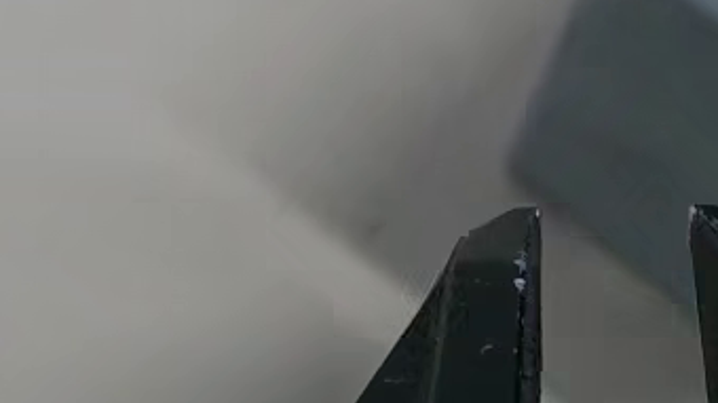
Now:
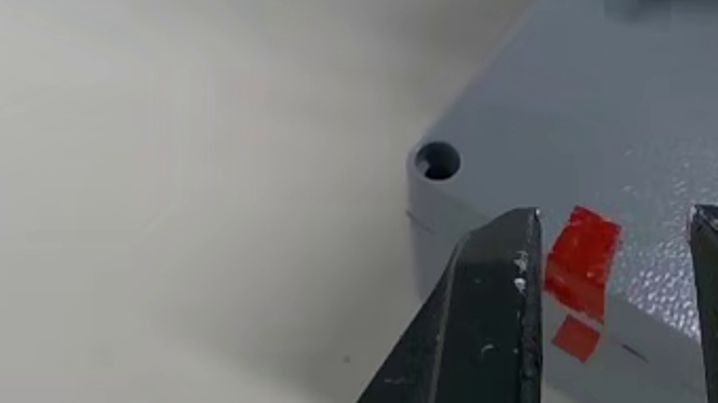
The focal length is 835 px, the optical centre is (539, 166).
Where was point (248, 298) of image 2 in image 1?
[183, 115]
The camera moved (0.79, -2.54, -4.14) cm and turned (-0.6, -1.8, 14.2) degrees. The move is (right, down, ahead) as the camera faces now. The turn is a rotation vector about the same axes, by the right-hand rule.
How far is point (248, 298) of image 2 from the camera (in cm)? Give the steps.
In image 1: (183, 115)
Lens distortion: small
With the camera's turn undone = (183, 115) rotated by (0.6, 1.8, -14.2) degrees = (211, 192)
Shift in y = 192 - 298 = -106 px
Pixels from centre = 192 - 166 = 26 px
Depth = (focal length * move down - pixels from centre * move ahead) / shift = (835 * (-2.54) - 26 * (-4.14)) / (-106) = (-2120.9 - (-107.64)) / (-106) = -2013.26 / (-106) = 19.0 cm
